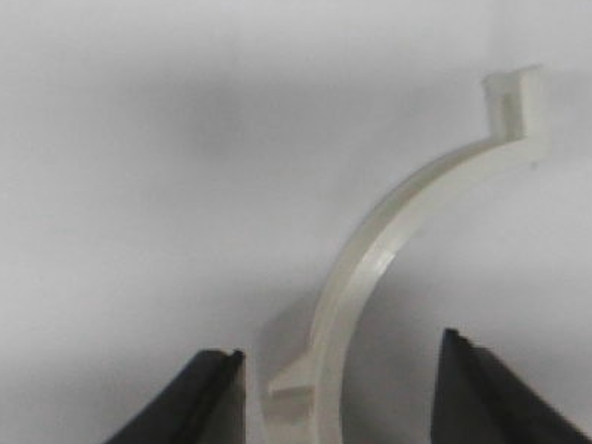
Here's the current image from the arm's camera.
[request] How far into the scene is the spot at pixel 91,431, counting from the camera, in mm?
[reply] 179 mm or so.
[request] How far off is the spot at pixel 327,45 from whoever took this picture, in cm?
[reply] 17.6 cm.
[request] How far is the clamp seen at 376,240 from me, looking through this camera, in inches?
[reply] 6.5 in, roughly.
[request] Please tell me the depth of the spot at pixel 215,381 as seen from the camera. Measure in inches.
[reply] About 4.4 in.
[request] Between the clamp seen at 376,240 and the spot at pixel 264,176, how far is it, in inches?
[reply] Estimated: 1.3 in.
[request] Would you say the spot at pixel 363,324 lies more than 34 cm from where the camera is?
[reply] Nope.
